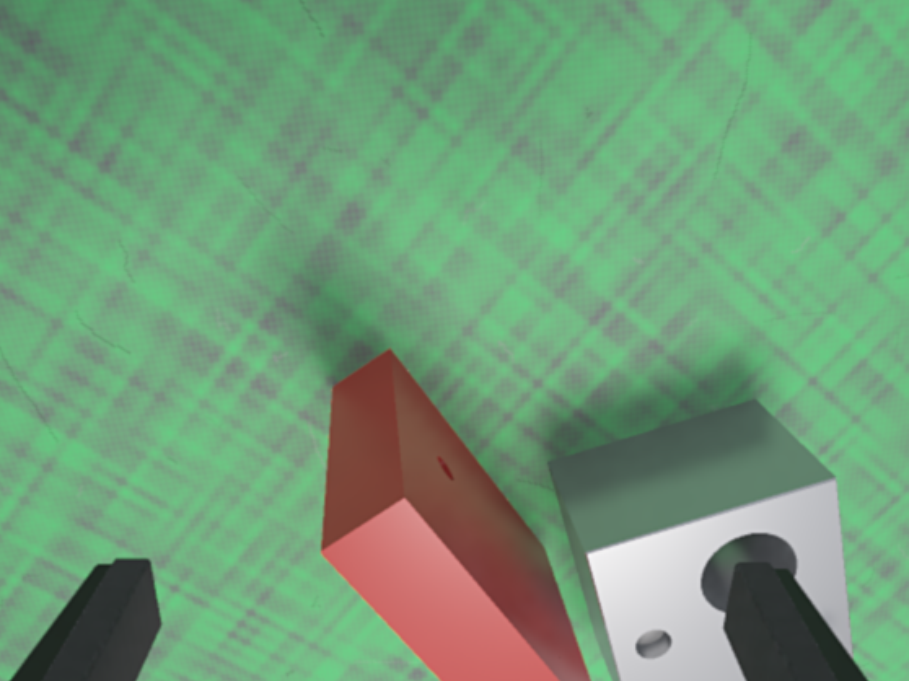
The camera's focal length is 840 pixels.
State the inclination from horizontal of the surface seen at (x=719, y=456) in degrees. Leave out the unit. 90
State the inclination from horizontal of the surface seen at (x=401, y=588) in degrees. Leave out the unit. 0
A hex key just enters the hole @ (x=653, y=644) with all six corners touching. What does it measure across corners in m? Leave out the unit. 0.010
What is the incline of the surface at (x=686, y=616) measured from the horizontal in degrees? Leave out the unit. 0
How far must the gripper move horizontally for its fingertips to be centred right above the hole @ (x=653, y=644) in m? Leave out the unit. 0.097
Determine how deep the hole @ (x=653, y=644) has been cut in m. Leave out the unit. 0.006
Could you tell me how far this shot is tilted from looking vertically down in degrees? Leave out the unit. 22
